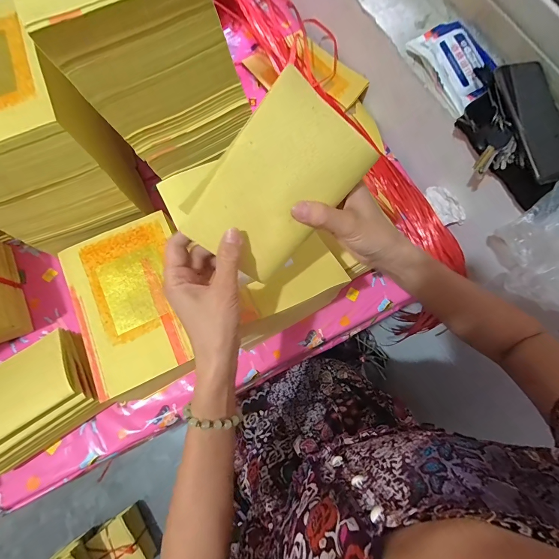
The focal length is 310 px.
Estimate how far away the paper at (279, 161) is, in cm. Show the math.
Edge pixels: (327, 103), (212, 254)
Physical size ≈ 17.1 cm
Size in the image = √((327 − 212)² + (254 − 103)²) = 190 px
Depth = focal length × physical size / size in the image = 310 × 17.1 / 190 = 27.9 cm
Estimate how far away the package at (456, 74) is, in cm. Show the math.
Edge pixels: (428, 30), (481, 95)
Physical size ≈ 12.9 cm
Size in the image = √((481 − 428)² + (95 − 30)²) = 84 px
Depth = focal length × physical size / size in the image = 310 × 12.9 / 84 = 47.6 cm
